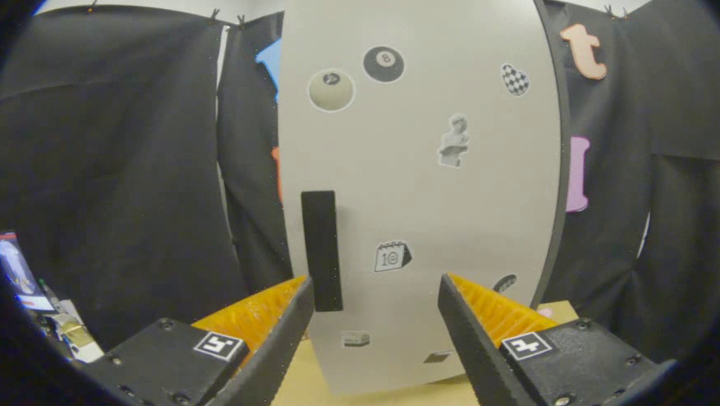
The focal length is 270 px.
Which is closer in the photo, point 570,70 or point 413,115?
point 413,115

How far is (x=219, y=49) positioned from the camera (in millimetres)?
855

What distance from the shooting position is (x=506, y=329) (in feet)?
0.29

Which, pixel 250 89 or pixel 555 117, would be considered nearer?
pixel 555 117

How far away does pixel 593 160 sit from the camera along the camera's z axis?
0.68m

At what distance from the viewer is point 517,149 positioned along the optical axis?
0.29 m

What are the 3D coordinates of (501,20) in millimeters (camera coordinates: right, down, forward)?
(195, -281, 237)

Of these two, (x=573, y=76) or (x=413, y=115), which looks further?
(x=573, y=76)

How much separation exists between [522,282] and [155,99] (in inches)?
49.53

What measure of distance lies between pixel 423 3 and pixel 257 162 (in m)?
0.94

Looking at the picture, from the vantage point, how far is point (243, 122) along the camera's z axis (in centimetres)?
97.4

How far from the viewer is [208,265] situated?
3.205ft

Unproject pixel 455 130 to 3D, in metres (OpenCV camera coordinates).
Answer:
(0.111, -0.095, 0.283)

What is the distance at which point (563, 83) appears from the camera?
261 millimetres

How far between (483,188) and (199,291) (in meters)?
1.17

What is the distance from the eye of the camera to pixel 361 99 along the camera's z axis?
0.888ft

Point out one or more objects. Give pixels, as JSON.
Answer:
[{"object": "black vertical handle", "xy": [320, 251]}, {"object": "screen", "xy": [21, 271]}, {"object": "tall light-grey shoe cabinet door", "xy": [419, 165]}]

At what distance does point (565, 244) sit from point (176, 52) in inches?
71.29
